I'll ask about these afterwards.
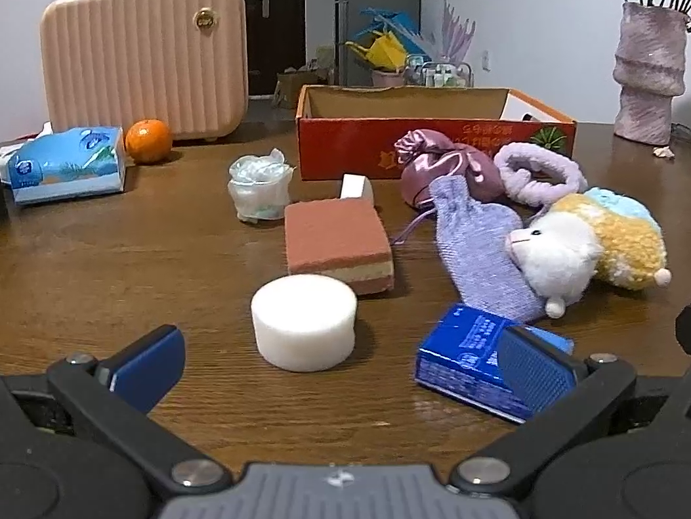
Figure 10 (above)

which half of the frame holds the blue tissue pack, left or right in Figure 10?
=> right
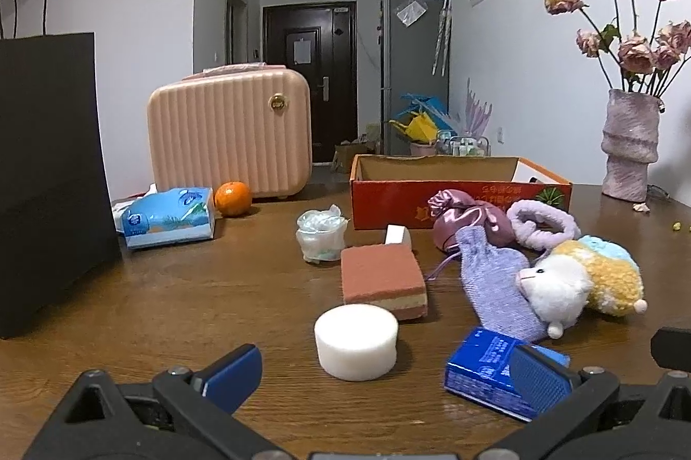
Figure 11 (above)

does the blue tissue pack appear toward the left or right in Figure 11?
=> right
